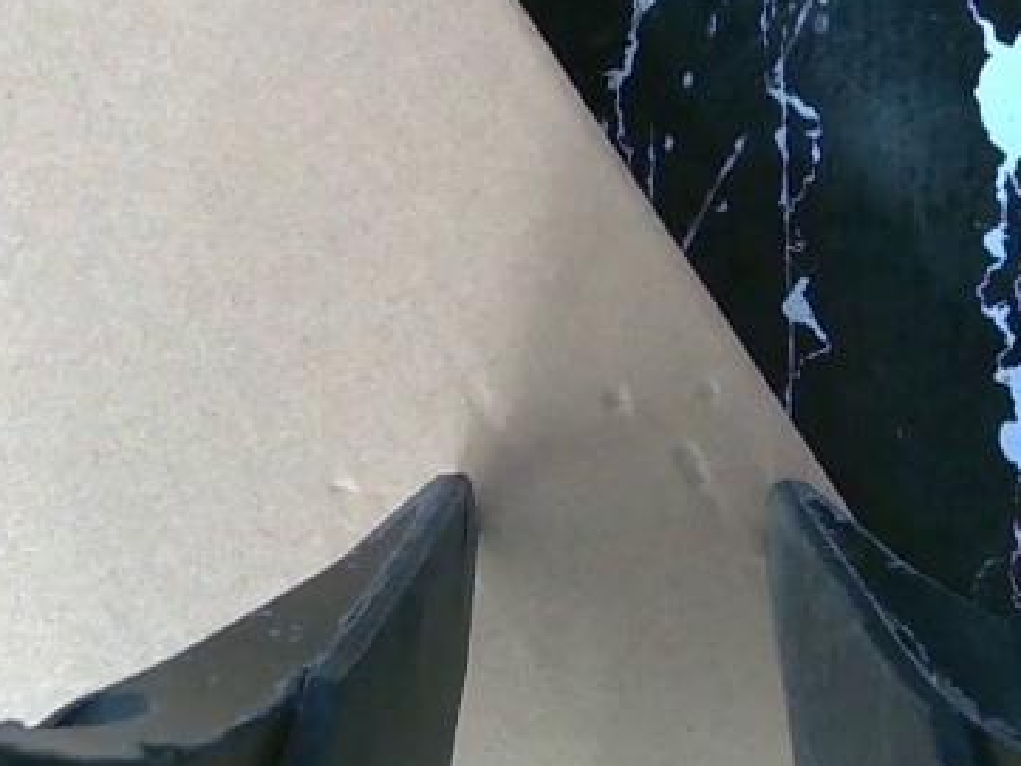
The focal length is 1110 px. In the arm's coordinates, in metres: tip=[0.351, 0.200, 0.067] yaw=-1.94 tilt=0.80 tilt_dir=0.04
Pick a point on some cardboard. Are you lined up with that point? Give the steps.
Cardboard: pixel (139, 236)
Spot straight below the gripper: (639, 489)
Error right in the picture ≈ -0.068 m
Error up in the picture ≈ 0.036 m
Picture right, in the arm's axes = (cos(yaw), sin(yaw)) = (cos(-1.94), sin(-1.94)) = (-0.361, -0.933)
Picture up, in the arm's axes = (-sin(yaw), cos(yaw)) = (0.933, -0.361)
Move = error right × picture right + error up × picture up = -0.068 × (-0.361, -0.933) + 0.036 × (0.933, -0.361) = (0.058, 0.050) m
Goal = tip + move = (0.351, 0.200) + (0.058, 0.050) = (0.409, 0.250) m
Length of the move = √(0.058² + 0.050²) = 0.077 m
Lined up (within 0.02 m)? 0.077 ≥ 0.02, so no
